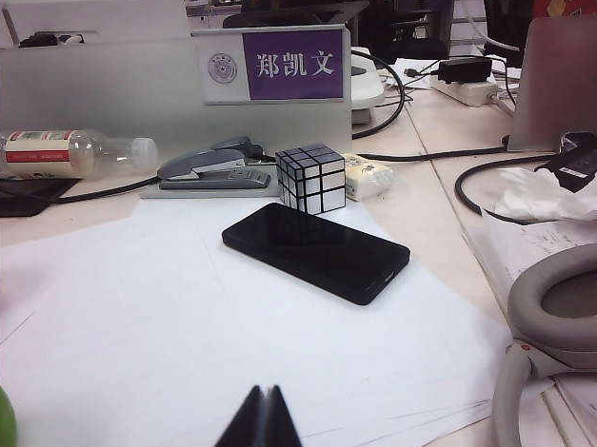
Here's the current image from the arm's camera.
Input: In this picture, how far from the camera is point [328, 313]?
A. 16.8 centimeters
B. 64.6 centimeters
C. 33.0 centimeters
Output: C
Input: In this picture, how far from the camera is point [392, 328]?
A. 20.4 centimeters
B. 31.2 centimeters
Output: B
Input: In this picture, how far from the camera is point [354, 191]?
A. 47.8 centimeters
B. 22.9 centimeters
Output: A
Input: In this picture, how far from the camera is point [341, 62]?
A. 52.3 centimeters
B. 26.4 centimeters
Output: A
